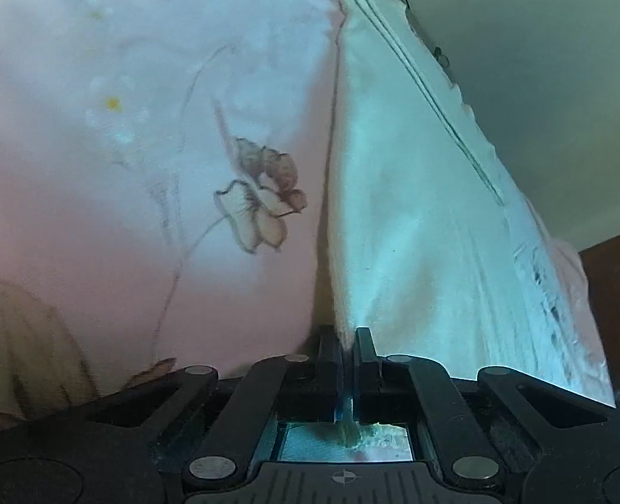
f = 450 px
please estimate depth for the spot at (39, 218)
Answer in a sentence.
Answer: The range from the camera to the spot at (39, 218) is 4 inches.
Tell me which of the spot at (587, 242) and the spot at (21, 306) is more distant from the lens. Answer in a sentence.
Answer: Between the spot at (587, 242) and the spot at (21, 306), the one lying at greater depth is the spot at (587, 242).
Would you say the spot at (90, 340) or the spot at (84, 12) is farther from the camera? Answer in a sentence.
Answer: Between the spot at (84, 12) and the spot at (90, 340), the one that lies farther from the camera is the spot at (84, 12).
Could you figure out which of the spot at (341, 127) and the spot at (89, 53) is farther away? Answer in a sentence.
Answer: Out of the spot at (341, 127) and the spot at (89, 53), the one further from the camera is the spot at (341, 127).
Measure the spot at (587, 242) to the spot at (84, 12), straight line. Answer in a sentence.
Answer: The estimated distance from the spot at (84, 12) to the spot at (587, 242) is 88 inches.
